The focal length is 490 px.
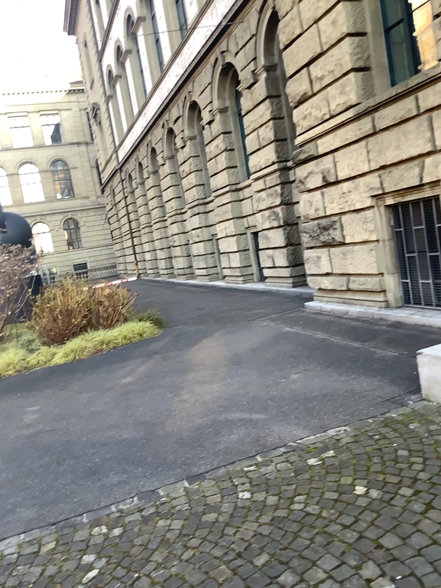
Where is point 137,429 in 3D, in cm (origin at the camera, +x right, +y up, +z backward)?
(-76, -133, -455)

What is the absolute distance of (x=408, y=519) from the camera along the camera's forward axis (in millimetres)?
2549

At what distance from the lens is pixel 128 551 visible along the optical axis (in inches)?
108

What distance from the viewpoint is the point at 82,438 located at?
4.55 m

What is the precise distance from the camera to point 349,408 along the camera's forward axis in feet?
13.7

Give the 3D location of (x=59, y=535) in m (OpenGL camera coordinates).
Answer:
(-1.00, -1.54, -3.03)

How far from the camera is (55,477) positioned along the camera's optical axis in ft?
12.7

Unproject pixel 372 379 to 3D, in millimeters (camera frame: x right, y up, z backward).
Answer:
(1468, -879, -4672)

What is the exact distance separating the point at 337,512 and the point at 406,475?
21.8 inches

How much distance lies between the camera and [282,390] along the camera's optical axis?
4.95 meters

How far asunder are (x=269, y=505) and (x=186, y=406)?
2161 millimetres

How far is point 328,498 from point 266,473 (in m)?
0.56

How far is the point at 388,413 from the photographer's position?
12.7 feet

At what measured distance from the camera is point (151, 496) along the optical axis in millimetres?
3295

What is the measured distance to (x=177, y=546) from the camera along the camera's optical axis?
268 centimetres
